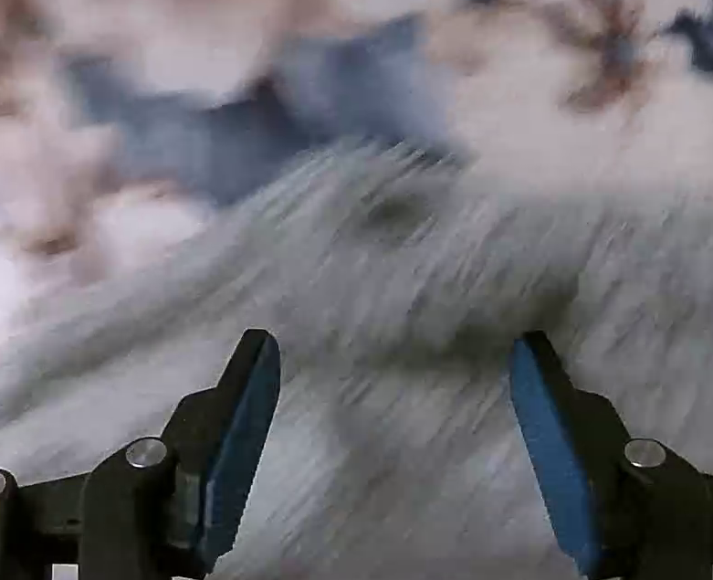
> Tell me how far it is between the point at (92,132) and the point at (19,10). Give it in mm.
57 millimeters or so.
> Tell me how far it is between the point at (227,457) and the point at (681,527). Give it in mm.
62 millimeters or so.
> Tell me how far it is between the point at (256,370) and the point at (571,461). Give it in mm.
56 millimeters or so.
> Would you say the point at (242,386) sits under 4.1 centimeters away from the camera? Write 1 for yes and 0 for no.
0
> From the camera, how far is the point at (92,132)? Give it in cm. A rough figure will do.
14 centimeters from the camera.
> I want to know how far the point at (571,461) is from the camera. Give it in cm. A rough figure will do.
It's about 7 centimeters away.
